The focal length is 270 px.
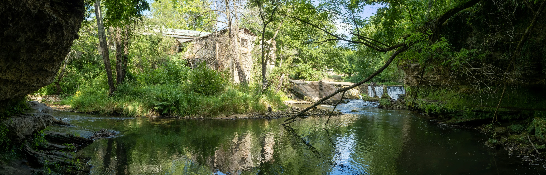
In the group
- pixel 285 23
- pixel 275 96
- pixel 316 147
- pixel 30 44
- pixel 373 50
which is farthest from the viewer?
pixel 285 23

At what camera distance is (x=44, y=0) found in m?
3.20

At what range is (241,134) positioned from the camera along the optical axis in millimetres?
9172

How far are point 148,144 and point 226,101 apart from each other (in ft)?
20.0

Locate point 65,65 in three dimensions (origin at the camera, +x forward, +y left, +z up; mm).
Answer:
(17438, 13593, 1434)

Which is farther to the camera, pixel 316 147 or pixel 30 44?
pixel 316 147

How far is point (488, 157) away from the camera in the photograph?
22.0 feet

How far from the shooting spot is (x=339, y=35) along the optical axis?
438 inches

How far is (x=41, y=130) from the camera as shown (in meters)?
4.69

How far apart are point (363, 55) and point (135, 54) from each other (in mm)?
16919

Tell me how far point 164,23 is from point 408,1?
69.8ft

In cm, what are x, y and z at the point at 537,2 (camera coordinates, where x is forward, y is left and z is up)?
(721, -716, 229)

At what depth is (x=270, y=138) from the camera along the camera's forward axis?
8.54 metres

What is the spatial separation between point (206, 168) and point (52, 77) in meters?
3.17

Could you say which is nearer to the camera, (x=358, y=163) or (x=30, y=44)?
(x=30, y=44)

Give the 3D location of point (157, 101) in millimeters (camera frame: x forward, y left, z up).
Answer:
(13086, 5676, -665)

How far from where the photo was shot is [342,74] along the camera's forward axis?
41.3 m

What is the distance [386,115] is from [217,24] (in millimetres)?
13142

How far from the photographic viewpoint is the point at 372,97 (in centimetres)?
2347

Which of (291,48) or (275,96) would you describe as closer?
(275,96)

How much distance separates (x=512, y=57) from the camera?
7.34 m

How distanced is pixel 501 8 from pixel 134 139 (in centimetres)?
1101

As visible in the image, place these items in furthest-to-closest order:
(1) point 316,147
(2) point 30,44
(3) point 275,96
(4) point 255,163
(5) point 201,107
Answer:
1. (3) point 275,96
2. (5) point 201,107
3. (1) point 316,147
4. (4) point 255,163
5. (2) point 30,44
